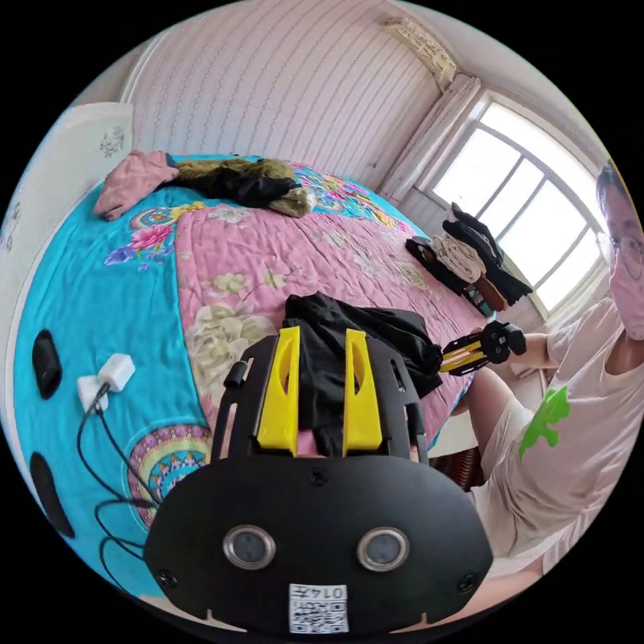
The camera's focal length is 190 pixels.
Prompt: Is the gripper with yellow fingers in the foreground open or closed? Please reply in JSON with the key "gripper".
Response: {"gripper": "open"}

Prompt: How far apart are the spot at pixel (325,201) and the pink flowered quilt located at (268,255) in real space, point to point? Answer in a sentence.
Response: The distance separating the spot at pixel (325,201) and the pink flowered quilt located at (268,255) is roughly 68.7 cm.

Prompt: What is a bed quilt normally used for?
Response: A bed quilt is normally used to keep a person warm while sleeping.

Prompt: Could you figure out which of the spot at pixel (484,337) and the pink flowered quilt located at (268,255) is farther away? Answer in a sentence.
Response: From the camera's viewpoint, the farther of the spot at pixel (484,337) and the pink flowered quilt located at (268,255) is the pink flowered quilt located at (268,255).

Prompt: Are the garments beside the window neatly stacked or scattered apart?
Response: Neatly stacked

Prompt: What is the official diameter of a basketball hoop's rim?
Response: 18 inches (about 46 cm)

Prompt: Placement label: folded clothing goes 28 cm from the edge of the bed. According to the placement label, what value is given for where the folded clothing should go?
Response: The label gives a value of 28 cm.

